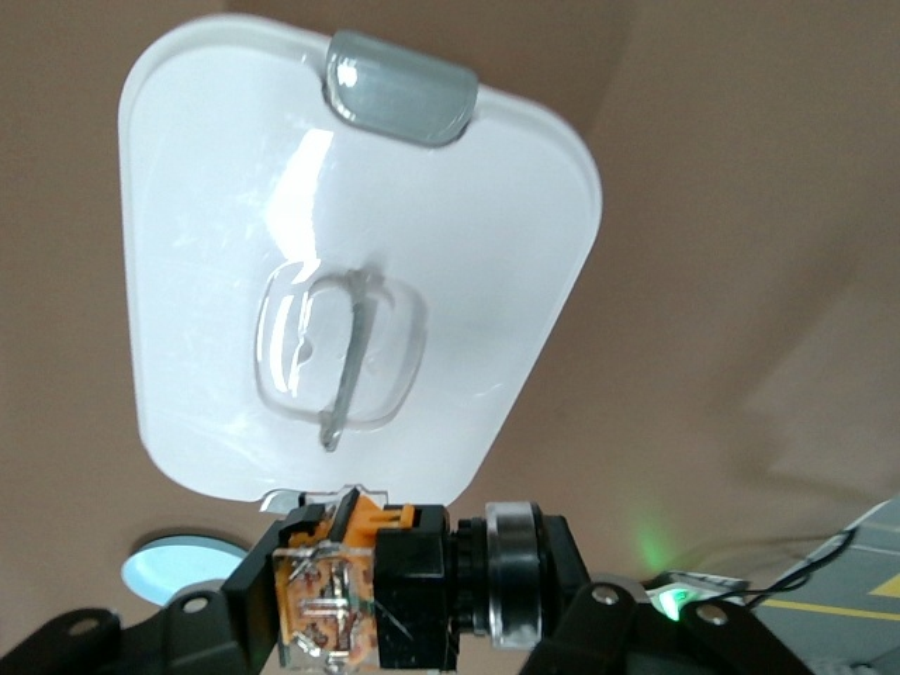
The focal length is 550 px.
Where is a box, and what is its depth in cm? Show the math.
Pixel: (339, 252)
Opposite edges: (123, 221), (540, 351)
Apparent size = sqrt((540 - 123)**2 + (351 - 221)**2) = 437 px
Actual size ~ 23.8 cm
Distance from the camera = focal length * actual size / apparent size = 550 * 23.8 / 437 = 30.0 cm
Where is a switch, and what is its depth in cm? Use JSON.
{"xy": [378, 584], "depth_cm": 12.3}
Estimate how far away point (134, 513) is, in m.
0.672
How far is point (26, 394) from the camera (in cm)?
53.8
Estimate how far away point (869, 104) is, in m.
0.401
